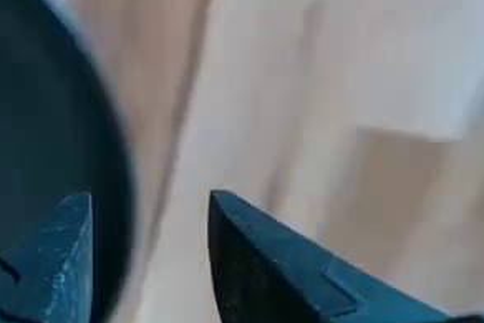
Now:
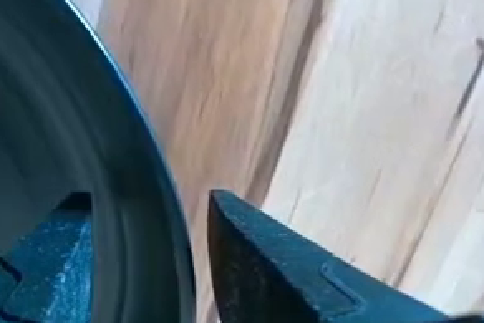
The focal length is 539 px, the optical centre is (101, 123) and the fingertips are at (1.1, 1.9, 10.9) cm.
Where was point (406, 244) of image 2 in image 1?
[277, 170]
